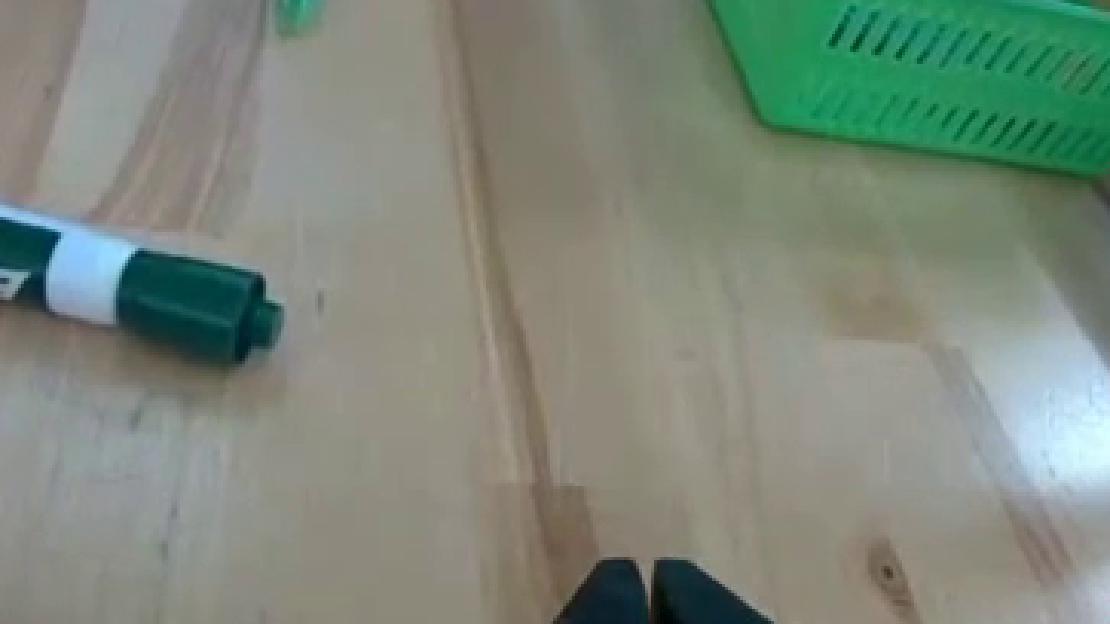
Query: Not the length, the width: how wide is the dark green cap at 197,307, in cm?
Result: 1.7 centimeters
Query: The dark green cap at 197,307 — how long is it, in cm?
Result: 2.9 centimeters
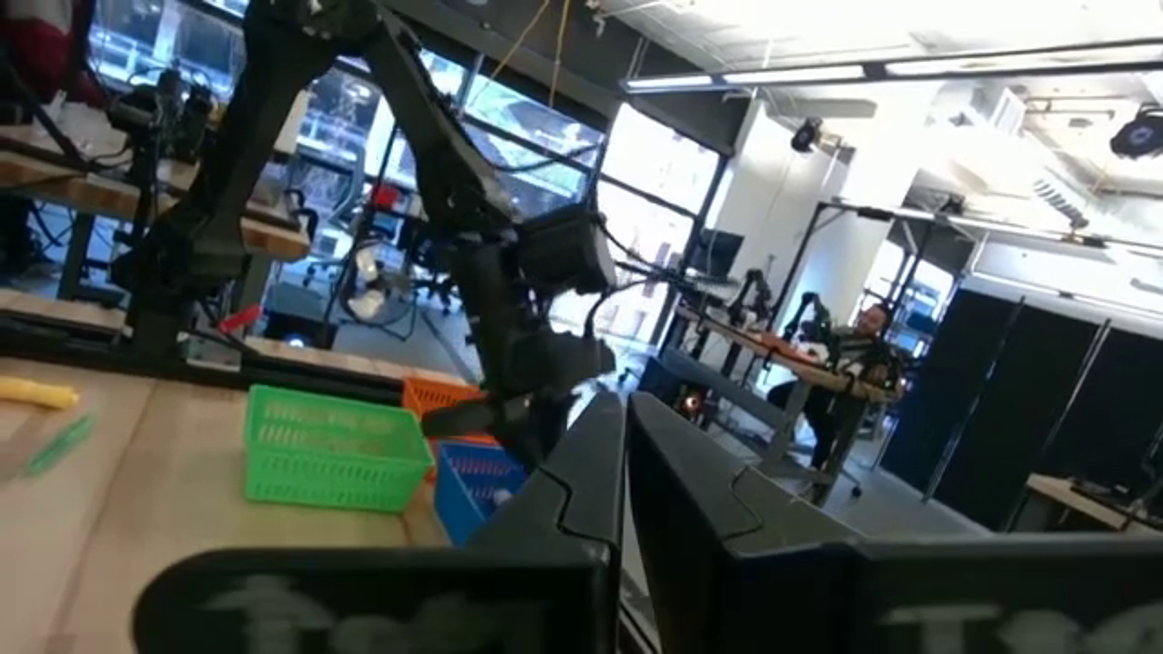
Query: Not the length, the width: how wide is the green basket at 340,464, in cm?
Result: 14.9 centimeters
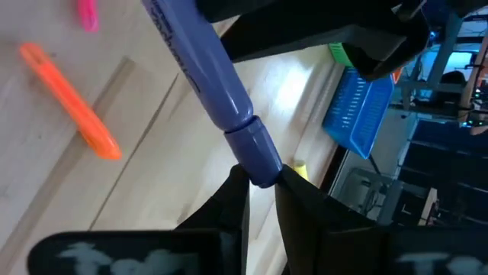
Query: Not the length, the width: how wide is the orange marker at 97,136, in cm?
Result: 1.1 centimeters
